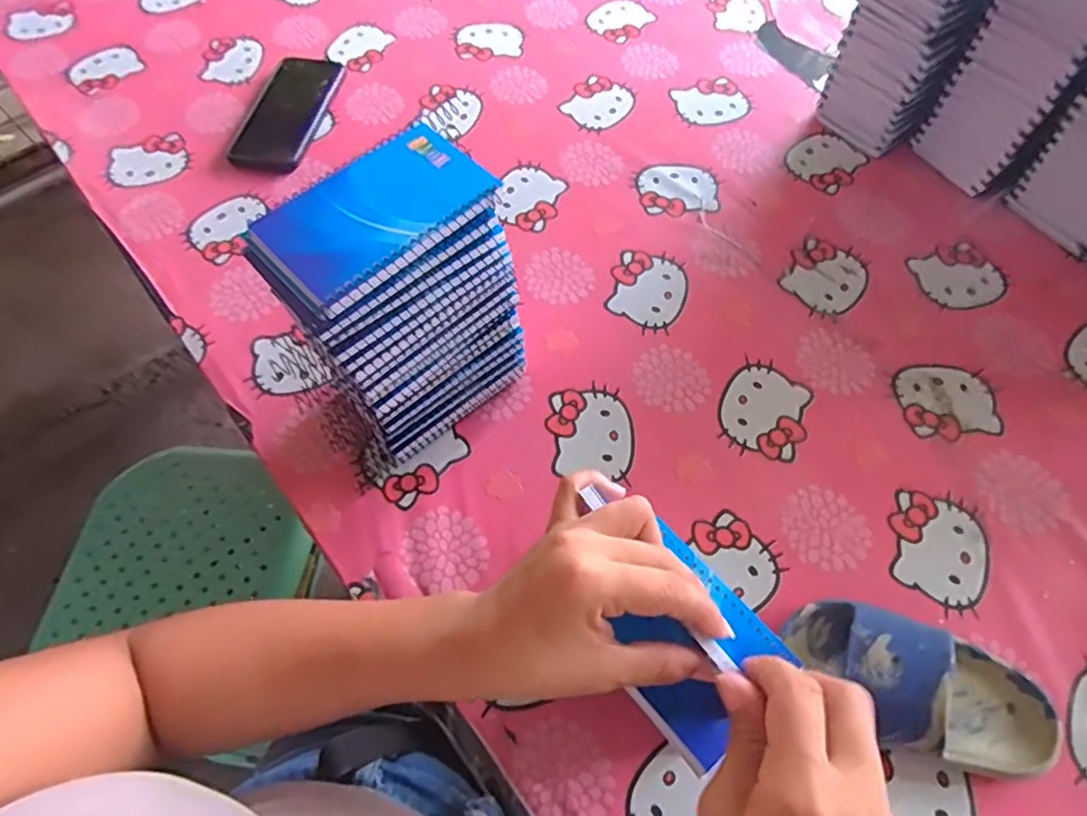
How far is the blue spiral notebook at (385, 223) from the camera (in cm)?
38.4
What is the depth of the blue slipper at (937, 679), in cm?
41.0
